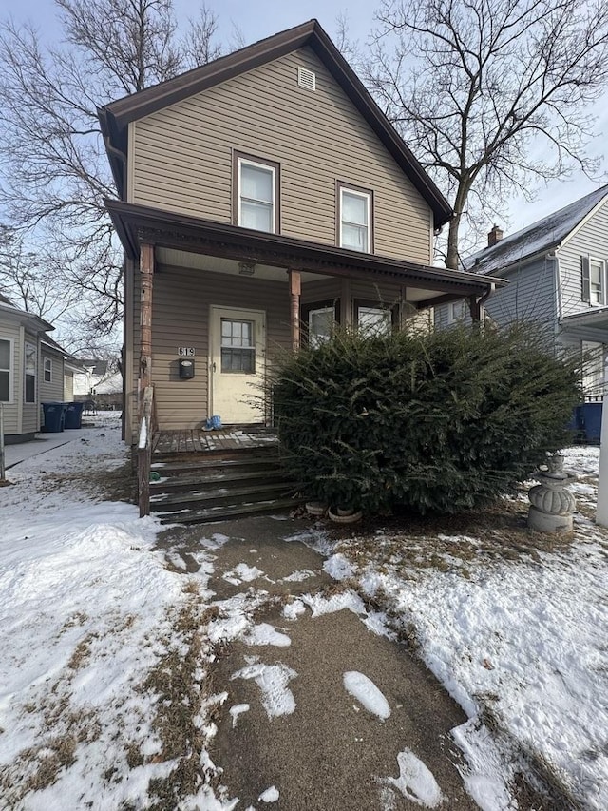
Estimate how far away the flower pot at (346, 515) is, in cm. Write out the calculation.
Edge pixels: (327, 514), (361, 519)
Real size ≈ 36.9 cm
Apparent size = sqrt((361 - 327)^2 + (519 - 514)^2) = 34 px
Focal length ≈ 380 px
Distance from the camera = focal length * real size / apparent size = 380 * 36.9 / 34 = 412.4 cm
